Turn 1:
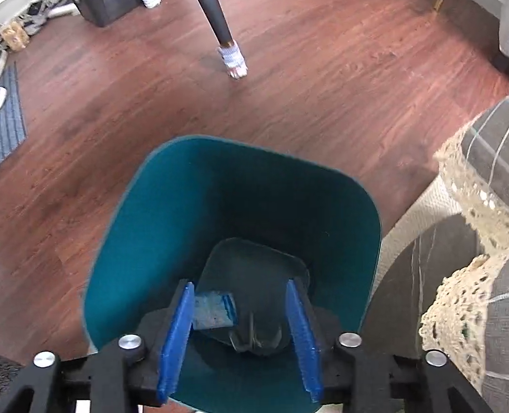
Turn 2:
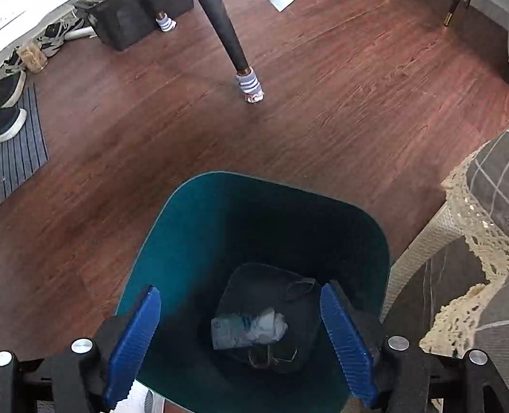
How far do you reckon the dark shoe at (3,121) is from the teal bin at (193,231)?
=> 40.6 inches.
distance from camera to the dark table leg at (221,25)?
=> 19.5 inches.
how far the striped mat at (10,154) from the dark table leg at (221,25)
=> 33.7 inches.
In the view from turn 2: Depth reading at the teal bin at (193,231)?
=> 13.7 inches.
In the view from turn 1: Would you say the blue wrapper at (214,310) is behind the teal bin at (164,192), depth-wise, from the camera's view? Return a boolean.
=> True
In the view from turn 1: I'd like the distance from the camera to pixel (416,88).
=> 25.2 inches.
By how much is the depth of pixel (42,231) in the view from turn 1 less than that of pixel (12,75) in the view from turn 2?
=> 14.5 inches.
